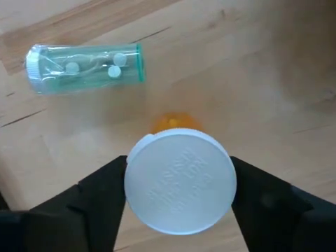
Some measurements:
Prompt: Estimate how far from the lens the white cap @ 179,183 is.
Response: 0.09m.

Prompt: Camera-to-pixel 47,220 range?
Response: 0.04m.

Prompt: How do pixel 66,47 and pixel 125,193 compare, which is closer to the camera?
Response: Pixel 125,193.

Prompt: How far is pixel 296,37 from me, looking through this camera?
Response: 0.14m.

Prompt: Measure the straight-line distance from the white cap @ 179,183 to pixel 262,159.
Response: 0.09m.

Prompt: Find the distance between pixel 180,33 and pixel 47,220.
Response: 0.13m.

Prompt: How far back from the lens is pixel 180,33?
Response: 0.14m.

